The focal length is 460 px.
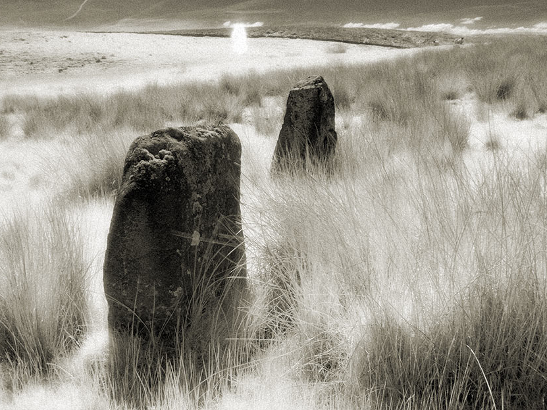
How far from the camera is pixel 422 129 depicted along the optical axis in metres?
4.79

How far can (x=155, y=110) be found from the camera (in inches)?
296

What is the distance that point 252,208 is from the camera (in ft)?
8.35

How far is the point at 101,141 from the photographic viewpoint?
474 centimetres

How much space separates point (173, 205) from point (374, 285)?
801 mm

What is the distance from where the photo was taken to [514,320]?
1.42m

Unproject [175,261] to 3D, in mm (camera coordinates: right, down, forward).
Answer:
(-384, 222, 1792)

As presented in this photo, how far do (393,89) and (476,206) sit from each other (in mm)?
5301

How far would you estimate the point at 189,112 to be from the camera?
7400mm

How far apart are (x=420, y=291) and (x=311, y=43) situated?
103 ft

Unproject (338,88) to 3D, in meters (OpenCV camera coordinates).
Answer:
(1.05, -1.88, 7.42)

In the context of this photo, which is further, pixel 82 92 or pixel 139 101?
pixel 82 92

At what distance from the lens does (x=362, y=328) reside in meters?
1.54

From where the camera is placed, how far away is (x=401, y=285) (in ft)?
5.26

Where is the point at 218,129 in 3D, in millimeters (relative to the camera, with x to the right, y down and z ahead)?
(-248, -340, 2076)

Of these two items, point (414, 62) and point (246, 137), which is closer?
point (246, 137)

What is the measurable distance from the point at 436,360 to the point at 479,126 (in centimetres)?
476

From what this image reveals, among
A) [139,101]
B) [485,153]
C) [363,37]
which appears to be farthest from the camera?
[363,37]

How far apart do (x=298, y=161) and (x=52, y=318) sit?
2291 mm

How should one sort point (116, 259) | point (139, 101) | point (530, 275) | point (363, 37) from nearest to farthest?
point (530, 275)
point (116, 259)
point (139, 101)
point (363, 37)

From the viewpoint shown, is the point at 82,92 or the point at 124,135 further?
the point at 82,92

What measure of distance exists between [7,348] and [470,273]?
5.78ft

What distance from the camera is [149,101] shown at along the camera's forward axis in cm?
850
